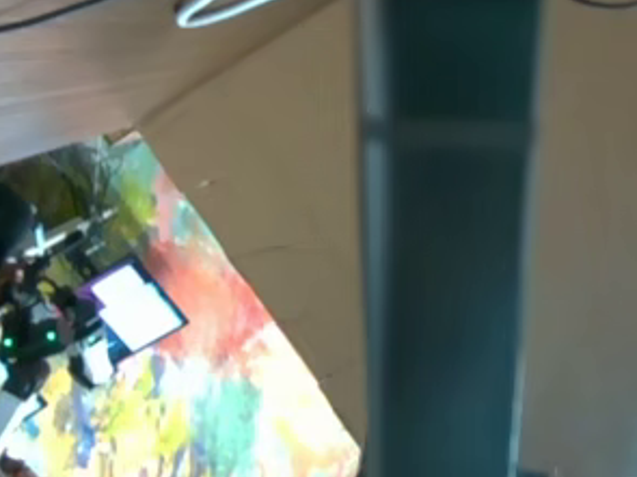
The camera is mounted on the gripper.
Depth to the spot at [560, 55], please. Answer in feet.
Answer:
2.6 feet.
Distance of the spot at [68, 458] from the lens (feet)?
Answer:
9.9 feet.
Distance from the spot at [560, 55] to the spot at [68, 458] (feet)?
Answer:
9.2 feet.
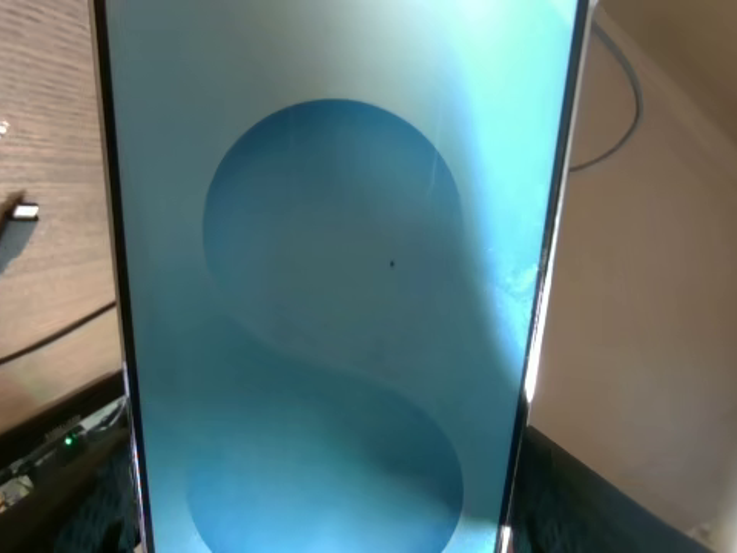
Depth to the spot at [688, 513], please. Answer in feet.
Answer:
2.9 feet.
Distance of the spot at [231, 421] from the lens (feet)?
Answer:
0.3 feet.
Distance from the spot at [229, 481] to the spot at [688, 513] (feet)?
Answer:
3.4 feet.
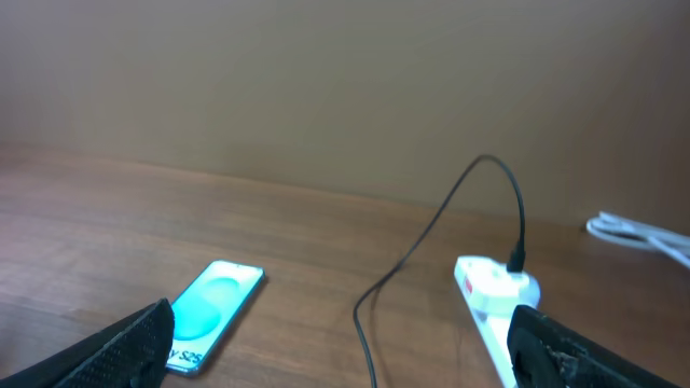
Depth to the spot at [312, 318], please. Answer in feet.
Answer:
1.2 feet.
Distance of the spot at [21, 35] from the lens (feet)?
Answer:
2.2 feet.
Distance from the spot at [156, 362] to the spot at [220, 338] (feet)?
Answer:
0.9 feet.
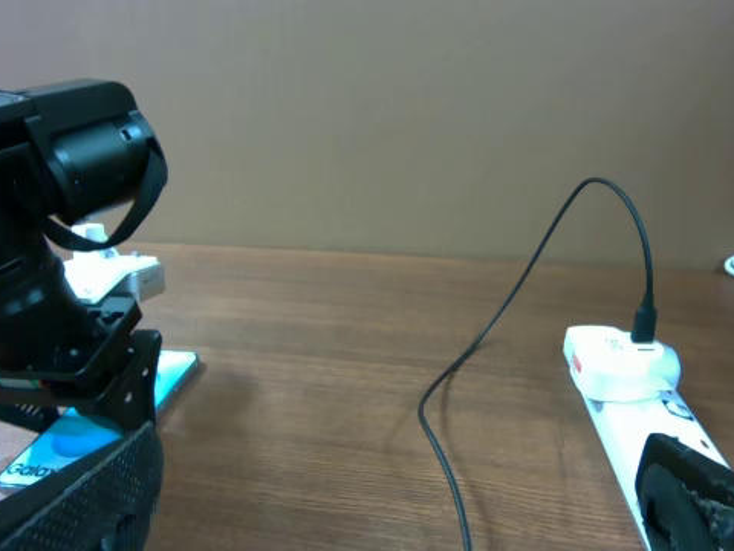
Depth to the spot at [503, 363], please. Answer in feet.
Answer:
1.4 feet.
Distance of the spot at [519, 140] from the lens (feet)?
Answer:
1.8 feet.
Distance from the spot at [641, 329] to the spot at [361, 524] (feet)?
Answer:
0.8 feet.
